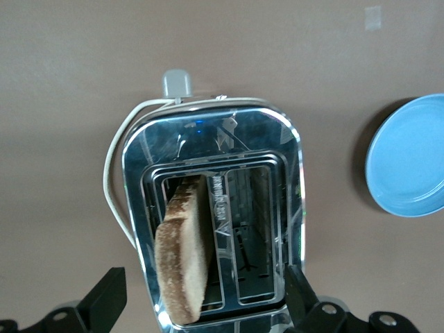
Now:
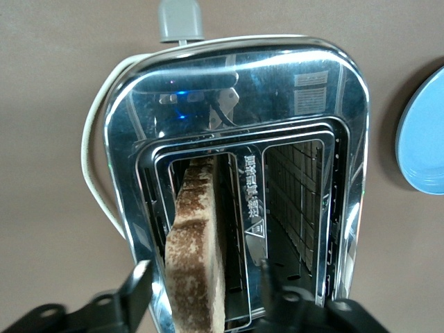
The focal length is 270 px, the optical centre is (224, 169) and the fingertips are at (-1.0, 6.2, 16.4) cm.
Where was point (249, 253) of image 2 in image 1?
[220, 249]
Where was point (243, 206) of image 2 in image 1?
[213, 212]
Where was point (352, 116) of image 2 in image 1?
[287, 151]
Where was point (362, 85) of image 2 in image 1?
[292, 131]
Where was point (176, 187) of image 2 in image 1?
[168, 197]
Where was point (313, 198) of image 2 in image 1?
[268, 209]
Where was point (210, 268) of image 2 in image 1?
[185, 249]
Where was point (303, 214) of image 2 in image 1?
[266, 223]
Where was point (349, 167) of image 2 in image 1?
[289, 185]
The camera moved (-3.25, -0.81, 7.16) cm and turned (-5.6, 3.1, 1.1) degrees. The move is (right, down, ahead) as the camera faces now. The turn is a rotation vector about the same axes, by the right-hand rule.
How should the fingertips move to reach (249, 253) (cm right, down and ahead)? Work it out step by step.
Match in image 1: (220, 249)
Lens distortion: small
Corrected for the turn = (220, 249) rotated by (5.6, -3.1, -1.1) degrees = (207, 221)
Parallax in x = 207 - 249 = -42 px
Pixels from centre = 207 - 224 = -17 px
Depth = (focal length * move right - pixels from centre * move ahead) / parallax = (270 * (-3.25) - (-17) * 7.16) / (-42) = (-877.5 - (-121.72)) / (-42) = -755.78 / (-42) = 18.0 cm
Right of the camera = (x - centre x) * depth / focal length = (249 - 224) * 18.0 / 270 = 1.7 cm
Down from the camera = (y - centre y) * depth / focal length = (253 - 169) * 18.0 / 270 = 5.6 cm
From the fingertips = (right, down, depth) - fingertips = (1.7, 5.6, 18.0) - (-1.0, 6.2, 16.4) = (2.7, -0.6, 1.6) cm
If I closed now, would that point be between the fingertips? no
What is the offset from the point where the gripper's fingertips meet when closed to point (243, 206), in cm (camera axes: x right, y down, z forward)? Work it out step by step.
Match in image 1: (213, 212)
Lens distortion: small
Corrected for the turn = (213, 212) rotated by (5.6, -3.1, -1.1) degrees = (199, 186)
Parallax in x = 199 - 243 = -44 px
Pixels from centre = 199 - 224 = -25 px
Depth = (focal length * move right - pixels from centre * move ahead) / parallax = (270 * (-3.25) - (-25) * 7.16) / (-44) = (-877.5 - (-179)) / (-44) = -698.5 / (-44) = 15.9 cm
Right of the camera = (x - centre x) * depth / focal length = (243 - 224) * 15.9 / 270 = 1.1 cm
Down from the camera = (y - centre y) * depth / focal length = (206 - 169) * 15.9 / 270 = 2.2 cm
From the fingertips = (right, down, depth) - fingertips = (1.1, 2.2, 15.9) - (-1.0, 6.2, 16.4) = (2.1, -4.0, -0.5) cm
If I closed now, would that point be between the fingertips? no
